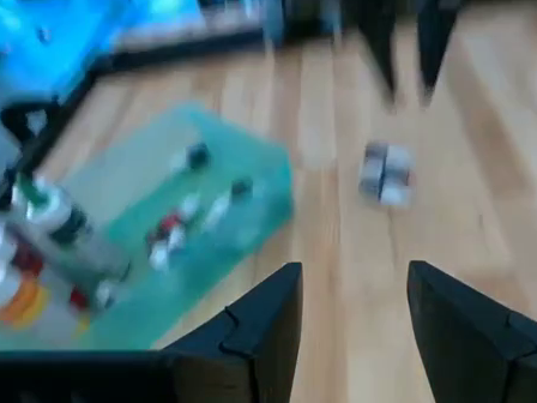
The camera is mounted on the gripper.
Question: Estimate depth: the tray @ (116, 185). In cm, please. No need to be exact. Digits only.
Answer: 41

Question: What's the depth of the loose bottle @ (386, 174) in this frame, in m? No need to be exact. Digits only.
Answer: 0.37

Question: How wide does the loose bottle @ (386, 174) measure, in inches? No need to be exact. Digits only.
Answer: 2

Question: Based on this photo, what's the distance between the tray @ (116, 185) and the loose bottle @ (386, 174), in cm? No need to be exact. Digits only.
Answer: 28

